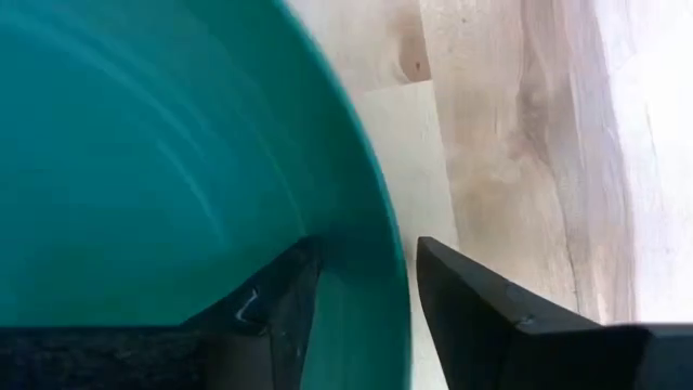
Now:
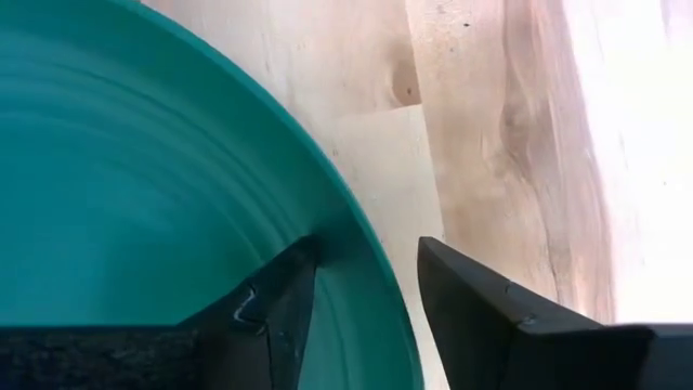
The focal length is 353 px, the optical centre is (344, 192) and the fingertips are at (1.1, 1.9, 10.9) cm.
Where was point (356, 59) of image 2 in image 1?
[360, 27]
